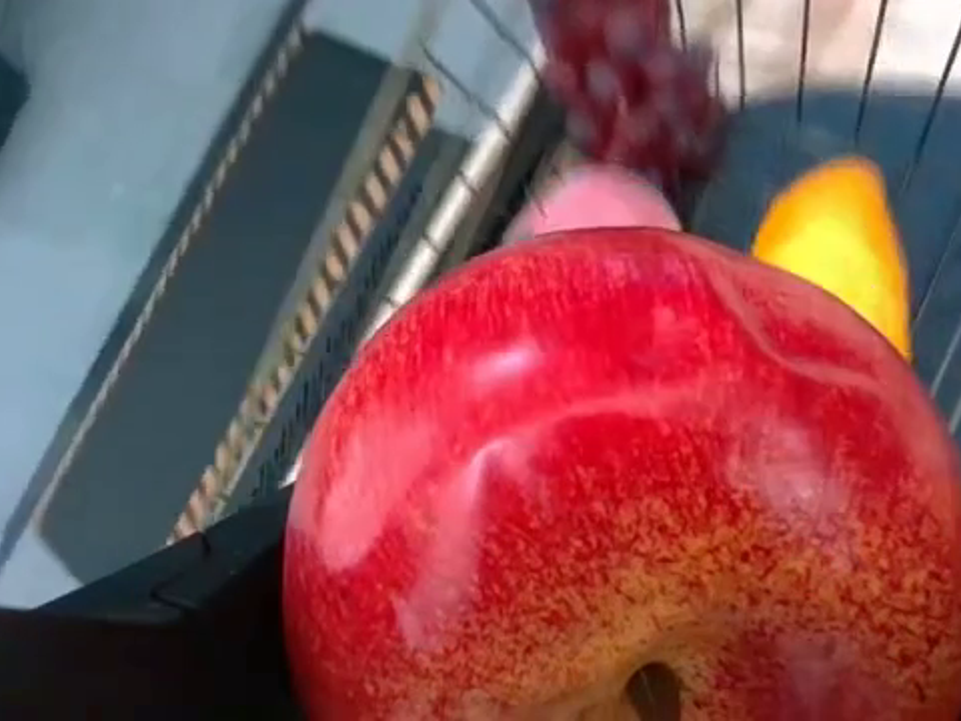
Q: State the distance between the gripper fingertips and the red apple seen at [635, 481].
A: 5.2 centimeters
